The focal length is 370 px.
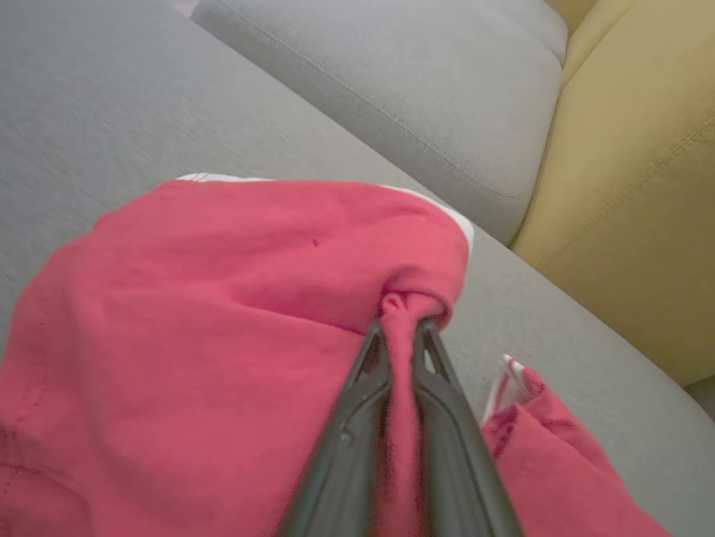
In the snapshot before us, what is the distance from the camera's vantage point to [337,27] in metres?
0.569

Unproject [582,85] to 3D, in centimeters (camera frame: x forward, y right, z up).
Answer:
(79.9, 50.2, 41.2)

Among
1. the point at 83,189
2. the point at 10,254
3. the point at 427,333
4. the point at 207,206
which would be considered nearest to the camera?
the point at 427,333

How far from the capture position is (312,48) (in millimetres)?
524

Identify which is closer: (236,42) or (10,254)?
(10,254)

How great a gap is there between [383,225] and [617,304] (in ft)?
1.425

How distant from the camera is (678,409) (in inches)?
12.90

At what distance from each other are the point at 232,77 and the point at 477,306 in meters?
0.289

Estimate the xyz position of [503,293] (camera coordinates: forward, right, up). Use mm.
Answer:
(301, 124, -21)

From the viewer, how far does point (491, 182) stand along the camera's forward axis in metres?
0.520

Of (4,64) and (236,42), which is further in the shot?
(236,42)

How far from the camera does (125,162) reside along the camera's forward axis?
22.8 cm

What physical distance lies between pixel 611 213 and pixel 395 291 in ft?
1.313

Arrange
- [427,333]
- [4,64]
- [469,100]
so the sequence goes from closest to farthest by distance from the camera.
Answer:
1. [427,333]
2. [4,64]
3. [469,100]

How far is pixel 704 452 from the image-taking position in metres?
0.298

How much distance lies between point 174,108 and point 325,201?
194 millimetres

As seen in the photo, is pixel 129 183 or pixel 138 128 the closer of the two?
pixel 129 183

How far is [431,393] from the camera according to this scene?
0.238ft

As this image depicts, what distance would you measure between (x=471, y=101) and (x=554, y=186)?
0.207 metres

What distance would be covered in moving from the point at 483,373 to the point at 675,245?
11.98 inches

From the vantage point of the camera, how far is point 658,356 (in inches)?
17.19

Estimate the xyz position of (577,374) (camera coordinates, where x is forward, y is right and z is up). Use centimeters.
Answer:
(27.4, 17.8, -8.5)

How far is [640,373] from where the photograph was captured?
33.2 cm
